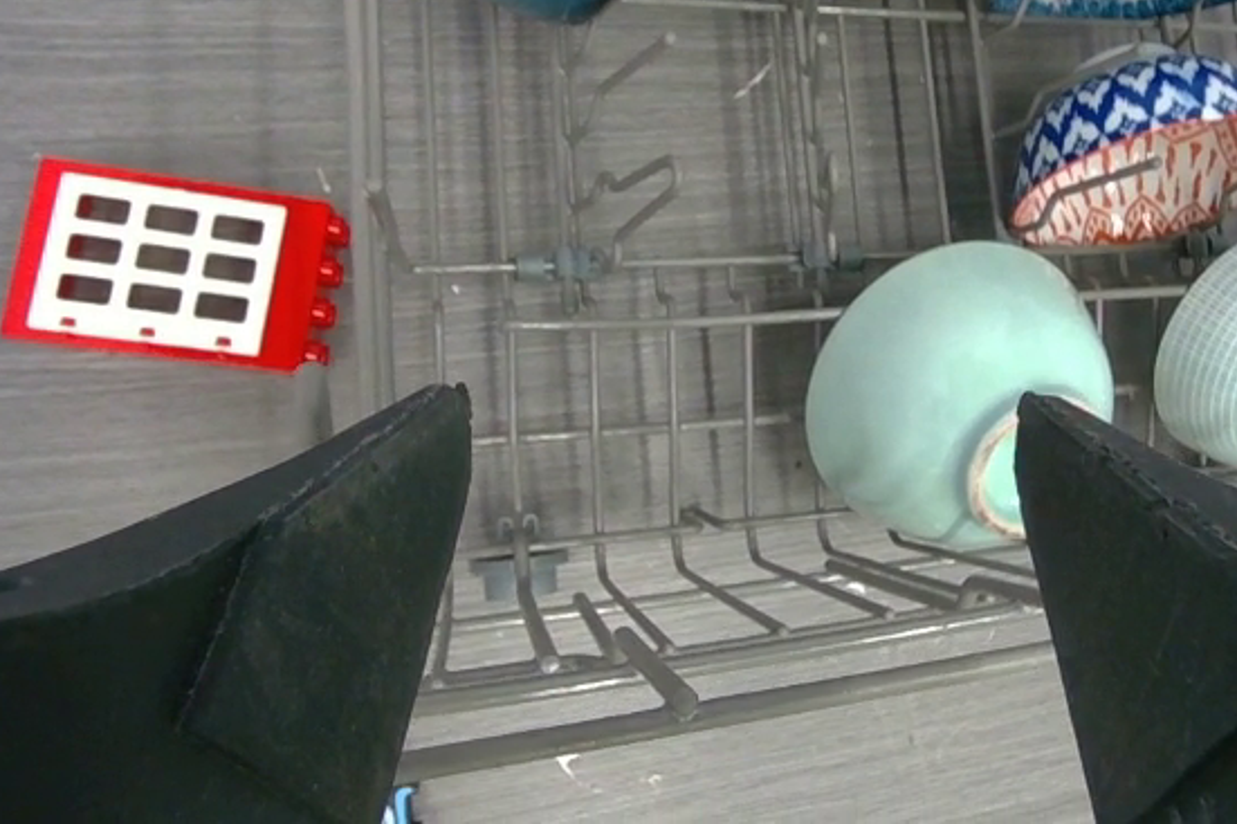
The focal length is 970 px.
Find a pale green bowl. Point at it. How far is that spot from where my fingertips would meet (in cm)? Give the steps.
Where the fingertips would meet: at (739, 408), depth ≈ 14.9 cm
Pale green bowl: at (964, 331), depth ≈ 32.7 cm
Forward = object depth - fingertip depth = 32.7 - 14.9 = 17.8 cm
Right of the fingertips ≈ 7.3 cm
Down from the fingertips ≈ -0.5 cm
Total distance = √(forward² + right² + down²) = √(17.8² + 7.3² + (-0.5)²) = 19.2 cm
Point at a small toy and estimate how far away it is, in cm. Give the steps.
Position in the image: (178, 268)
Edge pixels: (164, 355), (191, 179)
Span in pixels = √((191 - 164)² + (355 - 179)²) = 178 px
Real span ≈ 6.3 cm
Distance from the camera = focal length × real span / span in pixels = 970 × 6.3 / 178 = 34.3 cm
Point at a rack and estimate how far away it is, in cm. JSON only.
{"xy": [759, 129], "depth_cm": 43.7}
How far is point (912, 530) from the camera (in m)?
0.325
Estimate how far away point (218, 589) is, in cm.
7.9
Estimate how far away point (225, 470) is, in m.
0.363
